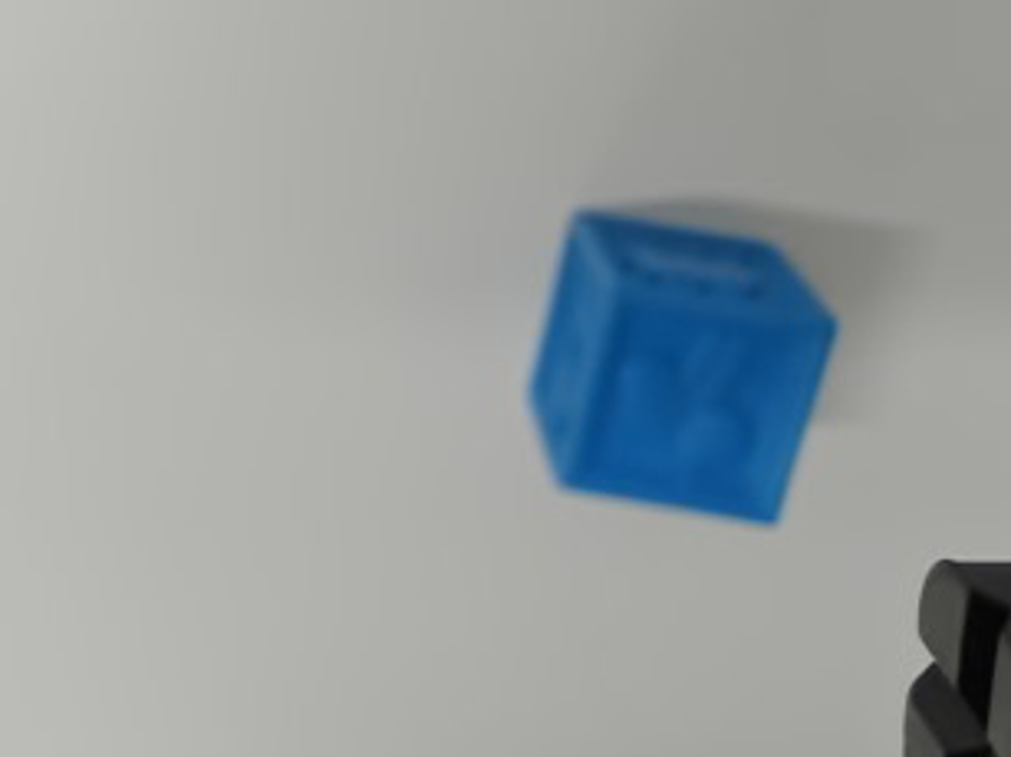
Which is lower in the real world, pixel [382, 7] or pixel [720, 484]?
pixel [382, 7]
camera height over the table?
about 408 mm
